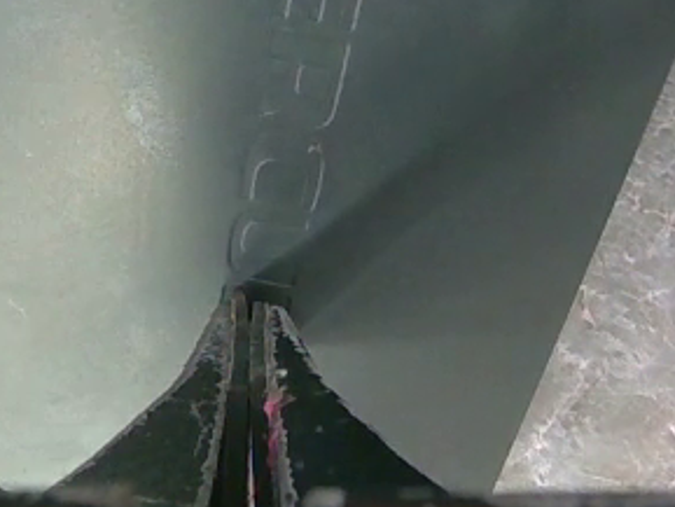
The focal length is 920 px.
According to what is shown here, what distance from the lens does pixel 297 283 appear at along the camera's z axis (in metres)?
0.147

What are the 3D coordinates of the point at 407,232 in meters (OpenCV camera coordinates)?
(0.010, -0.003, 0.142)

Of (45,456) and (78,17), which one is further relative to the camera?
(45,456)

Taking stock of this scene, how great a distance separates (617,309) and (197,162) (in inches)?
3.53

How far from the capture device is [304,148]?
0.134 m

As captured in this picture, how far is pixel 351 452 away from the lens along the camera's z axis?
90mm

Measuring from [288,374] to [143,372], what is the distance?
0.173 ft

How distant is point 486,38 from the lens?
12.5 cm

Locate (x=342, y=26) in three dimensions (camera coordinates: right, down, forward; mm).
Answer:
(1, -31, 124)

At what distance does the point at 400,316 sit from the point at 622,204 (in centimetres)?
4.8

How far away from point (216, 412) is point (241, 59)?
0.170ft

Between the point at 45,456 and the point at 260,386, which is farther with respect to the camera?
the point at 45,456

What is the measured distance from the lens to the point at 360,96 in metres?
0.129

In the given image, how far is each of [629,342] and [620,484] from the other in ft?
0.127

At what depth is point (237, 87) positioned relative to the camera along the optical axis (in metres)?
0.129

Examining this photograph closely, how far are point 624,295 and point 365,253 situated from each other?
0.199 ft

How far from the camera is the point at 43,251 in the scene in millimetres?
144

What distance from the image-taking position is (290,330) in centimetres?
13.4

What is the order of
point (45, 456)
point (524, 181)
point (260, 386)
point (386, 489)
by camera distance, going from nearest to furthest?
1. point (386, 489)
2. point (260, 386)
3. point (524, 181)
4. point (45, 456)

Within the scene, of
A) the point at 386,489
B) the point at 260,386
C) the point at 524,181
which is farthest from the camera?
the point at 524,181

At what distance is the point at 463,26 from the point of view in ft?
0.406

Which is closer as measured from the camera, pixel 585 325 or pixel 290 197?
pixel 290 197

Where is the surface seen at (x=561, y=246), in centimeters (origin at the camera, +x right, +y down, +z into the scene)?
(3.4, -0.1, 14.3)
